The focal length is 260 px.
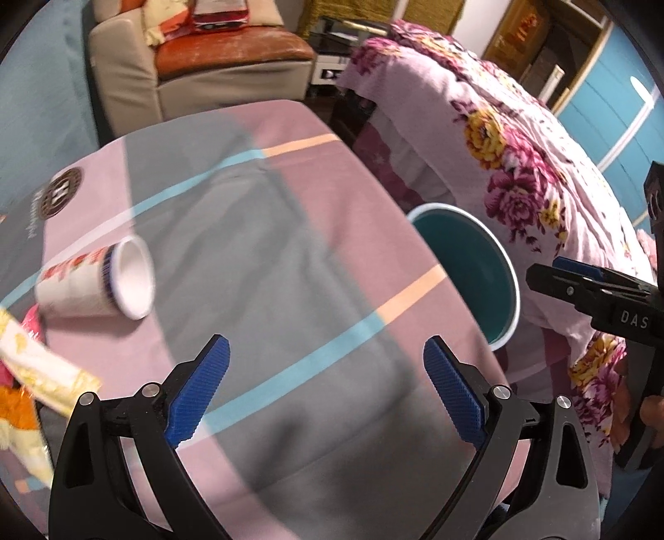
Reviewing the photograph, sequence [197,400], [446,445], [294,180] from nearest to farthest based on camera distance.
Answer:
[197,400] → [446,445] → [294,180]

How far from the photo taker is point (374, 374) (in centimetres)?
18.0

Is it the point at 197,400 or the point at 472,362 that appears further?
the point at 472,362

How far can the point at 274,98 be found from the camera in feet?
3.00

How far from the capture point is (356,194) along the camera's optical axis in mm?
257

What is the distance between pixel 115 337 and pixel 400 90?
2.214ft

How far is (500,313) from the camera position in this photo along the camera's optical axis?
340mm

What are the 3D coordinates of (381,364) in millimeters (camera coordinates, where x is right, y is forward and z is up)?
(44, 184, -73)

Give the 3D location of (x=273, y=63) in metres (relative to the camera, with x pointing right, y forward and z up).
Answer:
(-0.201, 0.744, 0.814)

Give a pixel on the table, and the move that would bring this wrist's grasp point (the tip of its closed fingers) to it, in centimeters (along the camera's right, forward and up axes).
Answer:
(270, 249), offset (-4.5, 7.7, 5.3)

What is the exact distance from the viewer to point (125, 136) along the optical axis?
0.23 metres

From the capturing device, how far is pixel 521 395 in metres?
0.41

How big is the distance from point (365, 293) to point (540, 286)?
0.14 metres

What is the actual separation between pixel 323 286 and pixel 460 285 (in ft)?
1.22

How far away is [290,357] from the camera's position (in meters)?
0.17

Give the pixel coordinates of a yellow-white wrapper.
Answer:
[37, 365]

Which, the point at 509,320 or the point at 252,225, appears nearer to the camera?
the point at 252,225

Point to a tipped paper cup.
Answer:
(100, 282)

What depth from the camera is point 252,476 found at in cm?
12.8

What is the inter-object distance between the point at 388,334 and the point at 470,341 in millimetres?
92
